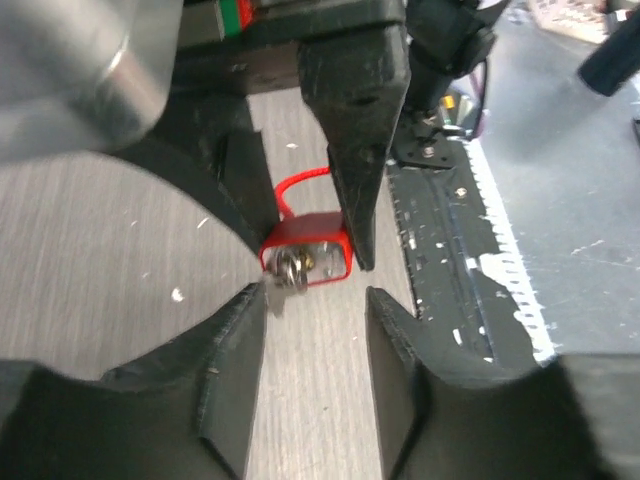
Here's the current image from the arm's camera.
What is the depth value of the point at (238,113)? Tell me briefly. I'd estimate 16.3 cm.
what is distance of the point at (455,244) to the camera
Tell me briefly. 41.4 cm, roughly.
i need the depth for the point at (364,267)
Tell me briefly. Maybe 19.1 cm.
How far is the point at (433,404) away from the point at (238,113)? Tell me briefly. They're about 13.5 cm apart.
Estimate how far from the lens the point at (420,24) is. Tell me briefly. Its depth is about 40.4 cm.
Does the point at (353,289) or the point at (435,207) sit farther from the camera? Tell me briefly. The point at (435,207) is the farther one.
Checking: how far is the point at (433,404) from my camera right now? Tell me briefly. Estimated at 5.7 cm.
